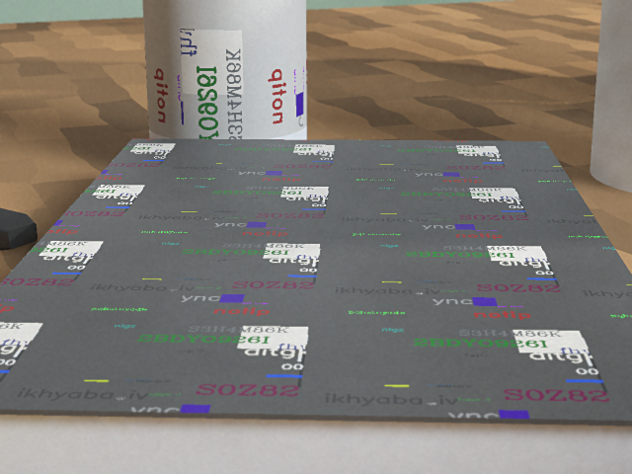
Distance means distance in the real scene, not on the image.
From the point at column 422, row 425 to the point at column 451, row 58 it is 19.4 inches.
Of the point at column 534, row 196 and the point at column 53, row 197, the more remote from the camera is the point at column 53, row 197.
A straight line from the point at column 258, row 125 to the point at column 534, row 196 would be 4.5 inches long.
The point at column 95, row 396 sits 7.6 inches from the camera.
The point at column 422, row 425 appears at a camera distance of 7.4 inches.
